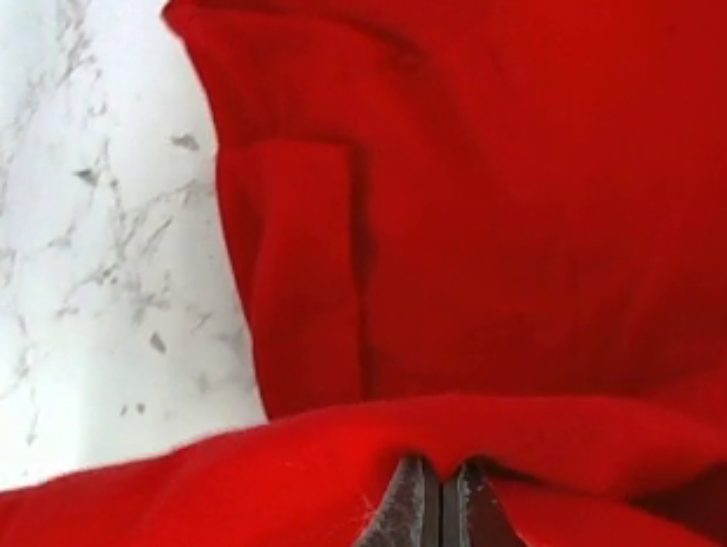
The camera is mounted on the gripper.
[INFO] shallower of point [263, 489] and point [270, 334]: point [263, 489]
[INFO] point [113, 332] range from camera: 17.5 inches
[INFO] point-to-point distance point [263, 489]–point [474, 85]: 7.6 inches
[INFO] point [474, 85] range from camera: 12.9 inches
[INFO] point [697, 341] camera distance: 11.2 inches
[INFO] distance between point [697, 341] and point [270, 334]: 6.4 inches
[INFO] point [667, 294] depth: 11.3 inches
